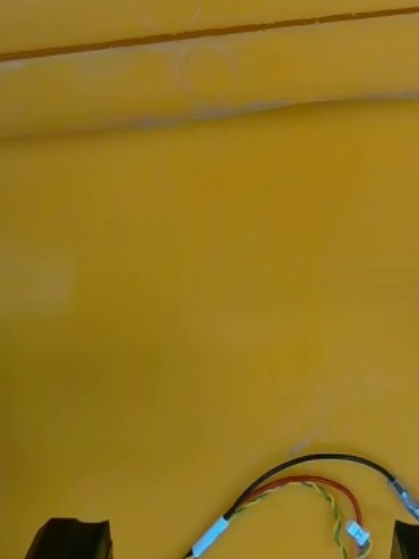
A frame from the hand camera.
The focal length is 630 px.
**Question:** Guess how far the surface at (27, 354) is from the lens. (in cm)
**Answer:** 23.5

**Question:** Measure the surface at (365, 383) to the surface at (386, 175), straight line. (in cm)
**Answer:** 7.9

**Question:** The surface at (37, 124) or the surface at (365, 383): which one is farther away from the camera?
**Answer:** surface at (365, 383)

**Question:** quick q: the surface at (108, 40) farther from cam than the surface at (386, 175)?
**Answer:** No

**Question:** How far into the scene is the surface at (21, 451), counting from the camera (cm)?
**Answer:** 25.5

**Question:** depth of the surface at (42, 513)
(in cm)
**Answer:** 26.9

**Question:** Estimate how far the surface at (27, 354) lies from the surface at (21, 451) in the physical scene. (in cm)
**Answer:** 4.5

